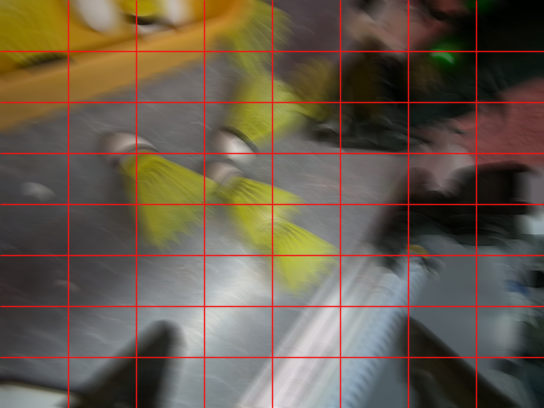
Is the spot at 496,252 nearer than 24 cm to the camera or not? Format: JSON {"estimate": false}
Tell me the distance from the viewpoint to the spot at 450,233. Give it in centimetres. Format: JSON {"estimate_cm": 28.5}
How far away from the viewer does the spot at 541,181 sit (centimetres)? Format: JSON {"estimate_cm": 23.0}
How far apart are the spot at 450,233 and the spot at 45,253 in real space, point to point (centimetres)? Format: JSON {"estimate_cm": 40.4}
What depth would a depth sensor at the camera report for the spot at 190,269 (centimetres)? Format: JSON {"estimate_cm": 21.0}
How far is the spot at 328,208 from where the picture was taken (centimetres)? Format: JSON {"estimate_cm": 29.8}
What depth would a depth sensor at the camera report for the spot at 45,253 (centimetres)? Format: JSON {"estimate_cm": 16.7}
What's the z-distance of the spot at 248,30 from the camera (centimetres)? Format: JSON {"estimate_cm": 21.1}
